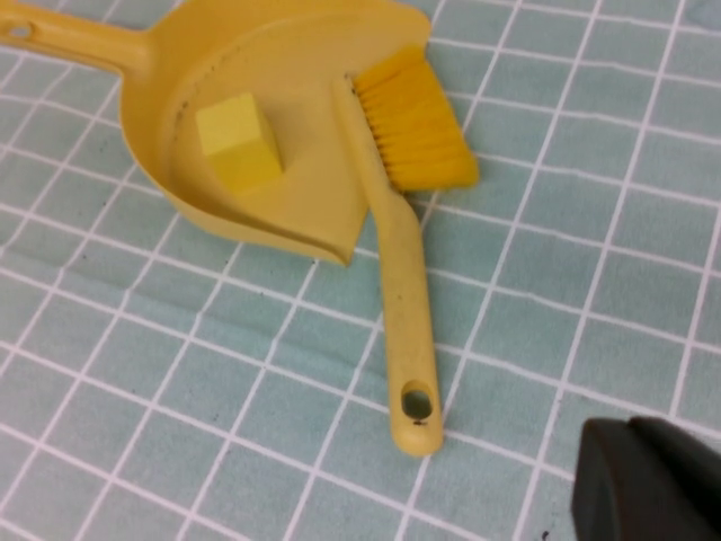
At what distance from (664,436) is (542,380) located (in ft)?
0.734

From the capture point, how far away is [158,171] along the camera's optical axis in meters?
0.419

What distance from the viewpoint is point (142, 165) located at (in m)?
0.401

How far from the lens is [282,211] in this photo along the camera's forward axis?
399 millimetres

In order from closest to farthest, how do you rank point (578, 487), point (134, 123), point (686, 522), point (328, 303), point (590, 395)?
point (686, 522)
point (578, 487)
point (590, 395)
point (328, 303)
point (134, 123)

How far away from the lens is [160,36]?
0.443 m

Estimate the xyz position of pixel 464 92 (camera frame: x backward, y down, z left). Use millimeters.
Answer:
(-414, -116, -64)

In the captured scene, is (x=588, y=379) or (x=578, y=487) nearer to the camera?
(x=578, y=487)

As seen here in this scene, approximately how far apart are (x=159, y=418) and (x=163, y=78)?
225 millimetres

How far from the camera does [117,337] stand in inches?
14.96

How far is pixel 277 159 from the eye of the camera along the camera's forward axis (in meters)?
0.402

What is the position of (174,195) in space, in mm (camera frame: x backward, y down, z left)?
(-379, -50, 102)

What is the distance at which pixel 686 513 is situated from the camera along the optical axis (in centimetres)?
8.3

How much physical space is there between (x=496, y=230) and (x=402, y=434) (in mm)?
125

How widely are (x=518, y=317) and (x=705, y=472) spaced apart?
0.250 meters

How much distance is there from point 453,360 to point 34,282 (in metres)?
0.252

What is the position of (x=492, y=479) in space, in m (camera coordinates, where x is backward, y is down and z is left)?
(-0.309, 0.087, -0.060)

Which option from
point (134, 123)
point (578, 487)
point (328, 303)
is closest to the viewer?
point (578, 487)

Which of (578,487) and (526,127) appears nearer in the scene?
(578,487)

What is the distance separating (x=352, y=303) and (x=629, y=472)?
272 mm

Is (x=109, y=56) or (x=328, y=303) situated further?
(x=109, y=56)

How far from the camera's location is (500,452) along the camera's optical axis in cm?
31.3

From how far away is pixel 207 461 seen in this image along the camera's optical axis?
339 millimetres
